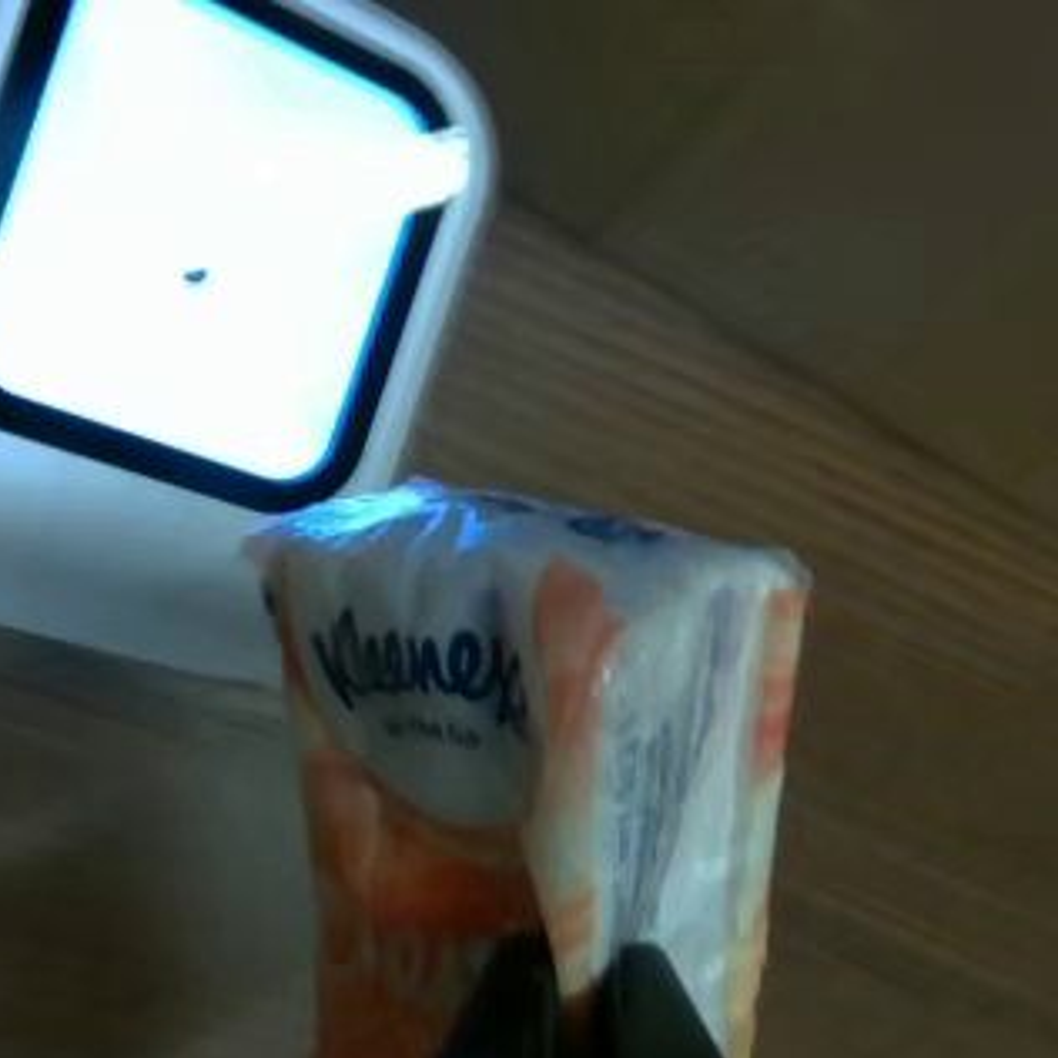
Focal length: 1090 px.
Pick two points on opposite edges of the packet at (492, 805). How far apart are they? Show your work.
Real size ≈ 4.7 cm
Opposite edges: (308, 825), (781, 776)
Apparent size = sqrt((781 - 308)^2 + (825 - 776)^2) = 476 px
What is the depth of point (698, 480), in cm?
30.8
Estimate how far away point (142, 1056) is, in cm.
21.9
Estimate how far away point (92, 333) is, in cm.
17.1
